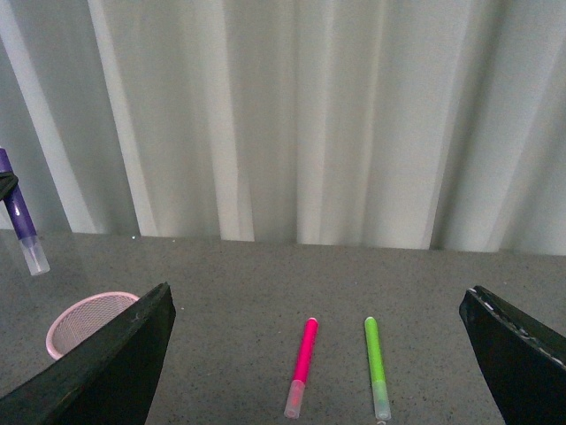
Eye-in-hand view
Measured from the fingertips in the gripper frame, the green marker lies 4 in right, 11 in down and 9 in forward.
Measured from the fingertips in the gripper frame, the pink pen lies 1 in right, 11 in down and 10 in forward.
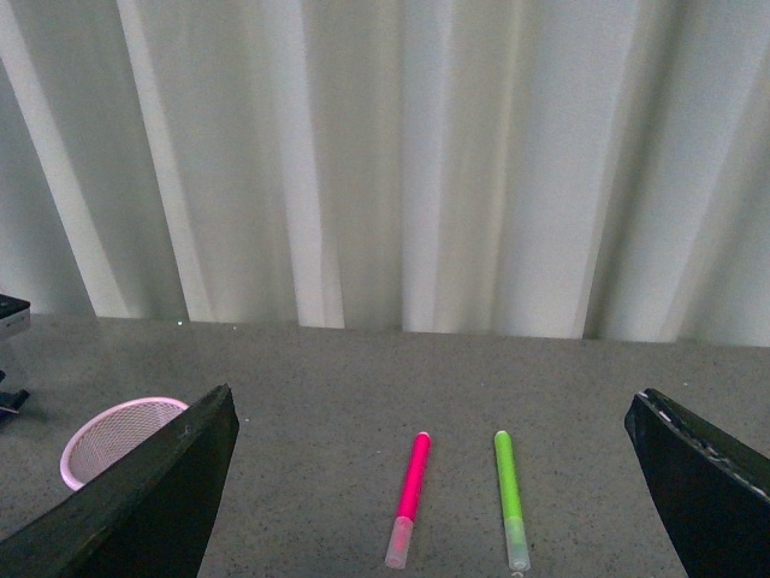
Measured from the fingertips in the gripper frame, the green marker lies 4 in right, 11 in down and 9 in forward.
